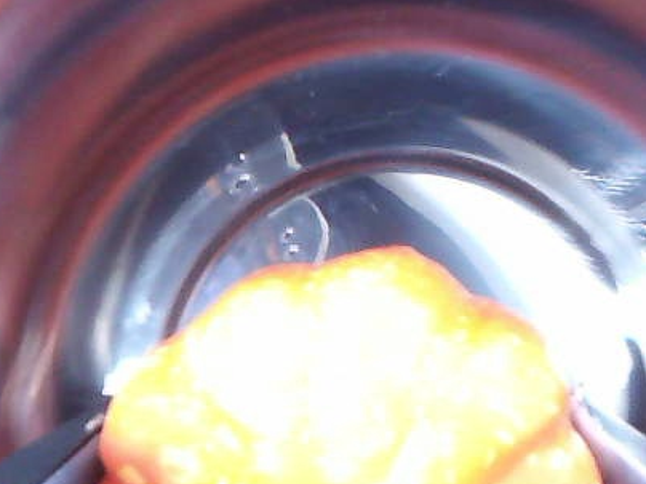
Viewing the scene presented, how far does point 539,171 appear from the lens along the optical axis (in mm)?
195

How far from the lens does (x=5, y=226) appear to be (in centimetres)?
15.9

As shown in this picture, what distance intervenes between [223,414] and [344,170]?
0.121m

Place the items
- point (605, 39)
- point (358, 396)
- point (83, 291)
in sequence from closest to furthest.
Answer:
1. point (358, 396)
2. point (605, 39)
3. point (83, 291)

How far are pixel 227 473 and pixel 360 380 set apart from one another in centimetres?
2.2

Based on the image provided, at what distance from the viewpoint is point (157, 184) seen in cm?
18.6

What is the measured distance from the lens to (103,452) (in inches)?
4.22

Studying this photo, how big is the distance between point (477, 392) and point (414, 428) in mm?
10

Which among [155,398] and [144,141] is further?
[144,141]

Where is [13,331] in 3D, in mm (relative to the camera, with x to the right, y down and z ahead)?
(-69, 20, 164)

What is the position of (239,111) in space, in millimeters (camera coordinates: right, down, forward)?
(-21, -34, 187)

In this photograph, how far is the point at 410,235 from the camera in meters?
0.211

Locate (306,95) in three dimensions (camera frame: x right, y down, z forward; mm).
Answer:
(-4, -38, 189)

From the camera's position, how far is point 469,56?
176 mm

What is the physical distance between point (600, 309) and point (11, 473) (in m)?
0.159

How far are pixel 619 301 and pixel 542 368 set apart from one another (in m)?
0.102

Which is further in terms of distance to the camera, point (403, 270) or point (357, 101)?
point (357, 101)

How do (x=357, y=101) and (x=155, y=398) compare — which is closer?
(x=155, y=398)

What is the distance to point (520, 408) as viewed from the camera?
100mm

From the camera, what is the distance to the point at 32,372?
0.555 ft

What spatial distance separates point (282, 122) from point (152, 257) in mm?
50

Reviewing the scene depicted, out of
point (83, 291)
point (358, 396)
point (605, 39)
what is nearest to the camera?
point (358, 396)

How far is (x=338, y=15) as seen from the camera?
169 millimetres
